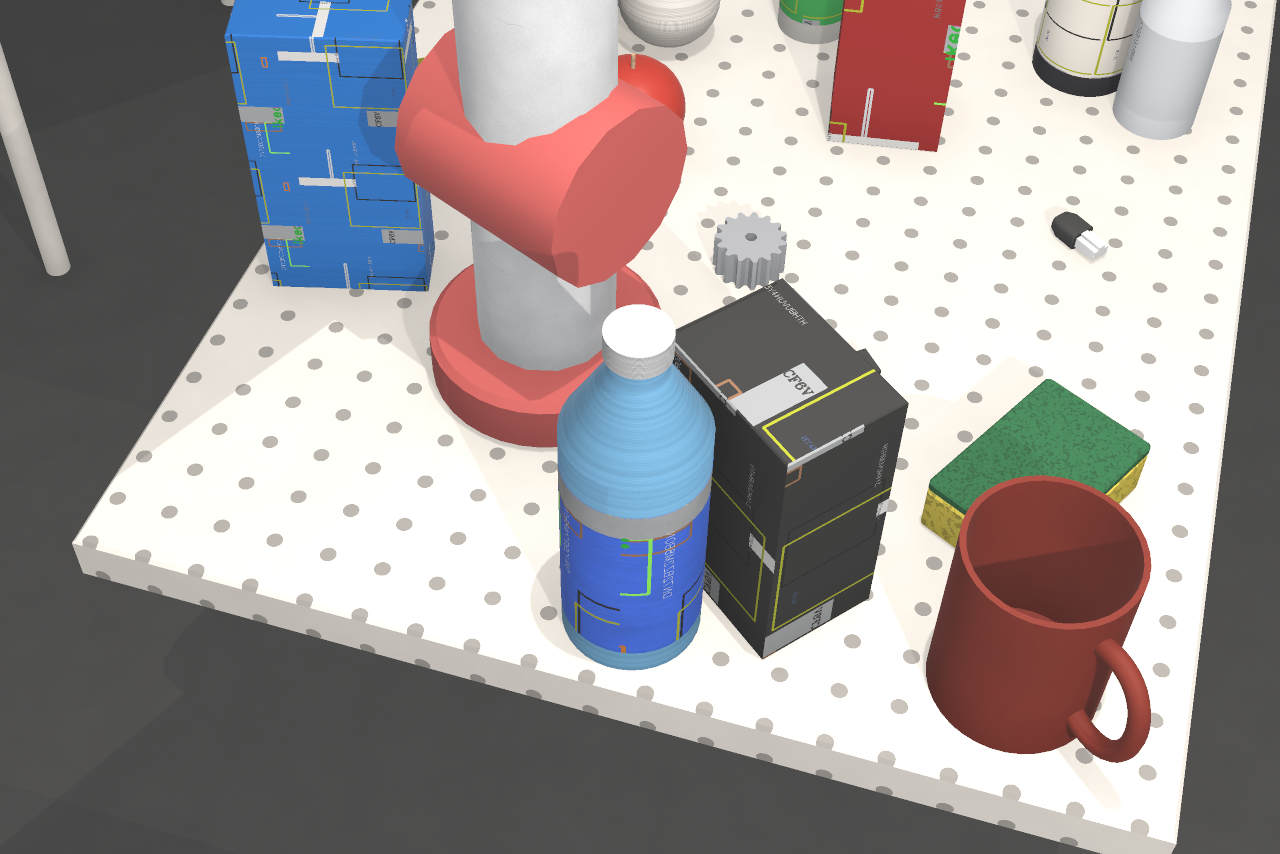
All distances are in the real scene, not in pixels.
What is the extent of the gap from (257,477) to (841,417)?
0.330 m

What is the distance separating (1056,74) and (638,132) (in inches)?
16.62

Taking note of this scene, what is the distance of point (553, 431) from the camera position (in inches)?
36.54

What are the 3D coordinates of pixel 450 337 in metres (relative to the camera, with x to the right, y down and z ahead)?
(-0.101, -0.048, 0.945)

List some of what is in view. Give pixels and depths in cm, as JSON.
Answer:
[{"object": "box", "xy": [331, 141], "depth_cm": 93.1}, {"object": "plug", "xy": [1078, 235], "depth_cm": 104.0}]

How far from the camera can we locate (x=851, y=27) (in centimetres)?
103.9

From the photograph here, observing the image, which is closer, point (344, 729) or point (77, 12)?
point (344, 729)

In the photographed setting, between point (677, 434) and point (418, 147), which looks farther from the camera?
point (418, 147)

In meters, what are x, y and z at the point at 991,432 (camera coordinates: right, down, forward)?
(0.180, 0.003, 0.910)

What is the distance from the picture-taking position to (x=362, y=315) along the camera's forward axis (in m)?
1.003

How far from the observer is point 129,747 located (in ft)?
5.524

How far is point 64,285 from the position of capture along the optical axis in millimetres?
2076

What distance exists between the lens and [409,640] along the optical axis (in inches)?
34.29

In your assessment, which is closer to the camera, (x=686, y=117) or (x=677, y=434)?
(x=677, y=434)

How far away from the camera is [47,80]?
2316 mm

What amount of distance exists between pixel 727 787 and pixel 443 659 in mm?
844

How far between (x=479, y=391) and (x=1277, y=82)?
176.8 centimetres

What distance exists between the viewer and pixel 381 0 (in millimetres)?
901
